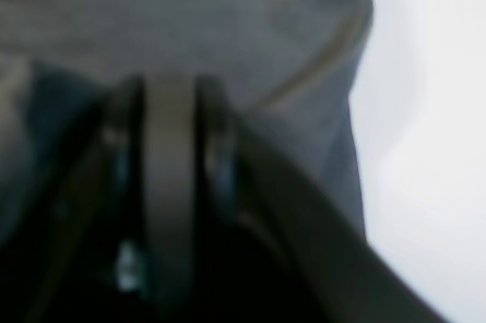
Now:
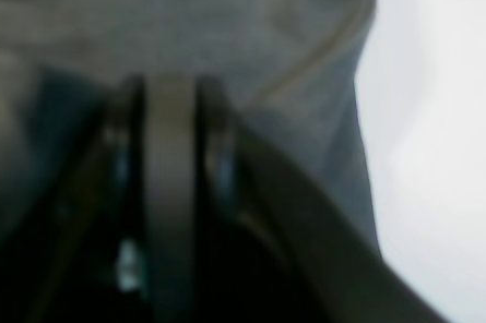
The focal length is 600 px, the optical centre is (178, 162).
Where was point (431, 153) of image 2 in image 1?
[435, 152]
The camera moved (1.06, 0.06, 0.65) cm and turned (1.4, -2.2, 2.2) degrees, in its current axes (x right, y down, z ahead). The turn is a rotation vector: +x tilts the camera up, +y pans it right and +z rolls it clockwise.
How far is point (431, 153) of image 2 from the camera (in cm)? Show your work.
Match in image 1: (435, 152)
Lens distortion: small
Corrected for the turn = (435, 152) rotated by (-1.4, 2.2, -2.2) degrees = (462, 156)
Shift in x = 462 - 431 = 31 px
Pixels from centre = 462 - 178 = 284 px
Depth = (focal length · move right - pixels from centre · move ahead) / shift = (600 · 1.06 - 284 · 0.65) / 31 = (636 - 184.6) / 31 = 451.4 / 31 = 14.6 cm
